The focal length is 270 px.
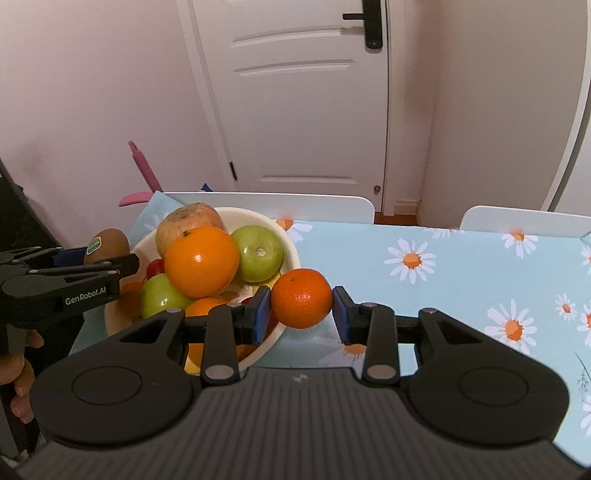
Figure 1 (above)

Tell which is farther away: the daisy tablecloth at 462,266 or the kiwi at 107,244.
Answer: The daisy tablecloth.
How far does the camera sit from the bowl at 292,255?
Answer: 24.3 cm.
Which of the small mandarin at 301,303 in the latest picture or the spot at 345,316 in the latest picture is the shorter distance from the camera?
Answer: The spot at 345,316 in the latest picture.
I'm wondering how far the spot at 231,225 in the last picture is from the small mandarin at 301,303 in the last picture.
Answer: 19.7 cm.
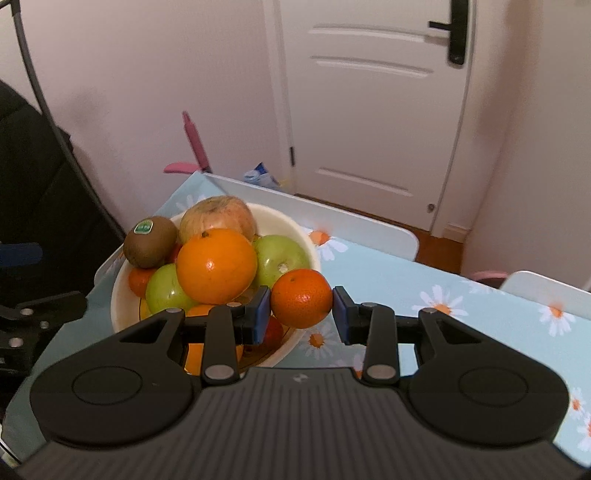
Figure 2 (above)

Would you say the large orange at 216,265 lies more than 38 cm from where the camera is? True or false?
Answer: False.
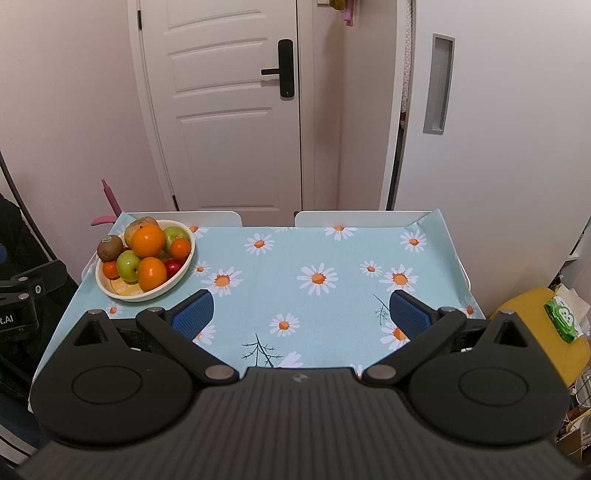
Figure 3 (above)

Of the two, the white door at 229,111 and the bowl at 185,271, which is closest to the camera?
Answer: The bowl.
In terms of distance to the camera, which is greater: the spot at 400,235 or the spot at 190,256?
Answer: The spot at 400,235.
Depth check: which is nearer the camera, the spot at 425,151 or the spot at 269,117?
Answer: The spot at 425,151.
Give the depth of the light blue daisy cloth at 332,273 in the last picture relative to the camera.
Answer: 43.9 cm.
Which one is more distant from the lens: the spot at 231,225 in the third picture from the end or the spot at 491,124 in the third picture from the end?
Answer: The spot at 491,124 in the third picture from the end.
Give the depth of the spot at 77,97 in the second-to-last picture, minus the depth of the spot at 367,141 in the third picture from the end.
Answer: -69.0 cm.
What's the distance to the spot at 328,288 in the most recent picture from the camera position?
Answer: 41.6 cm.
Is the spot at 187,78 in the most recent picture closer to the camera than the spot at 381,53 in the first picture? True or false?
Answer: False.
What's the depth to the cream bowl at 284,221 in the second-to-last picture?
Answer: 27.2 cm.
